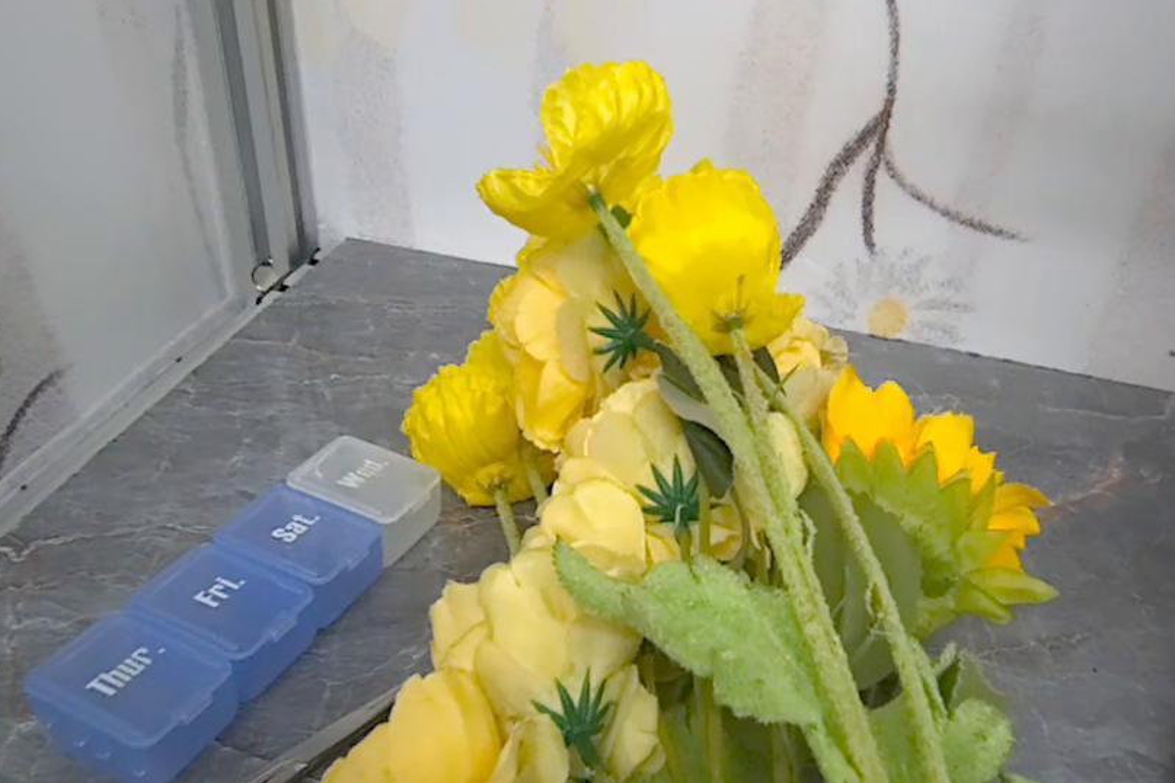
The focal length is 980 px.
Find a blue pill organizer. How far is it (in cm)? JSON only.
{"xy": [137, 693], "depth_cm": 22.4}
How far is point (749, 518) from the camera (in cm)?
22.0
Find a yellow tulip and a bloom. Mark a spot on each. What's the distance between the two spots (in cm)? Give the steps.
Yellow tulip: pixel (701, 232), depth ≈ 24.0 cm
Bloom: pixel (603, 111), depth ≈ 22.6 cm
Offset in the image plane ≈ 3.2 cm
Depth offset = 24.0 − 22.6 = 1.4 cm
Straight-line distance = √(offset in the image plane² + depth offset²) = √(3.2² + 1.4²) = 3.5 cm
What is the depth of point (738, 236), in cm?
24.1
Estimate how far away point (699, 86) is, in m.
0.431
